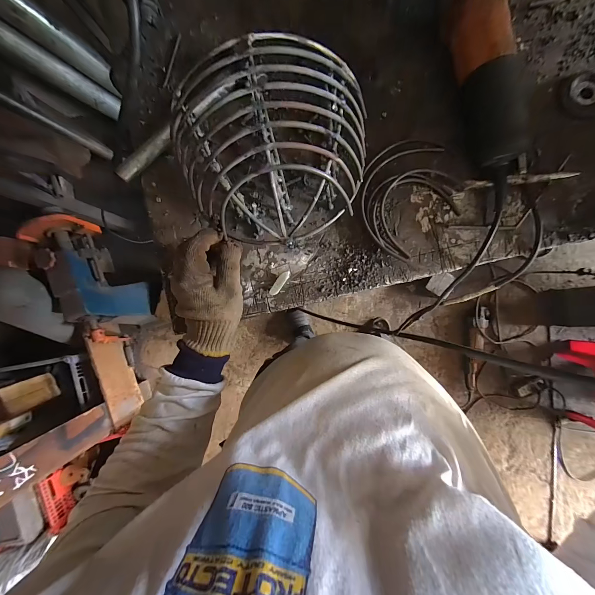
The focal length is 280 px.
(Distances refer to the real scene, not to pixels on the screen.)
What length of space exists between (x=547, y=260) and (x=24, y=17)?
1837 millimetres

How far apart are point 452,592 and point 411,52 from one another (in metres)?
0.56

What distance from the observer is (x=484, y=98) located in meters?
0.33

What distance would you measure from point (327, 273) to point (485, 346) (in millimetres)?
1123

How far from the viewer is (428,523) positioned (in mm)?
177

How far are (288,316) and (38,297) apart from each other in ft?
2.92

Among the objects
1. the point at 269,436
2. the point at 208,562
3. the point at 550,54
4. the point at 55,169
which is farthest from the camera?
the point at 55,169

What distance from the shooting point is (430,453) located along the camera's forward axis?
0.24 m

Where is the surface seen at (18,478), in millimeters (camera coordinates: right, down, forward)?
(-761, 494, 756)

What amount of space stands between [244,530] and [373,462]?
11.3 cm

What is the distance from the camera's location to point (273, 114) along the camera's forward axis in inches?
15.71

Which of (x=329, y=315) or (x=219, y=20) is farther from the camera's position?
(x=329, y=315)

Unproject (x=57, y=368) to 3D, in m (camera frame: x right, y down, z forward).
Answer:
(-1.068, 0.318, 1.235)

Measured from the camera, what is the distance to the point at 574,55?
0.37 metres

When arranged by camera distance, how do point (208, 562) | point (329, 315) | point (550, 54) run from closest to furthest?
point (208, 562) → point (550, 54) → point (329, 315)

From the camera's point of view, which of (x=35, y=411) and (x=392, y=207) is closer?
(x=392, y=207)

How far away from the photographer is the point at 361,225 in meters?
0.39

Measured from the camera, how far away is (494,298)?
120.1 centimetres

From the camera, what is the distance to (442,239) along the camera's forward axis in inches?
15.10

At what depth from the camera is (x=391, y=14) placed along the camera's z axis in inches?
15.15

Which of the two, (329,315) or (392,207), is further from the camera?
(329,315)

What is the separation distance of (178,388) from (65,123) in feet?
3.56

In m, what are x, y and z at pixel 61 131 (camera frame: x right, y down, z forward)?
(-0.731, -0.514, 0.859)
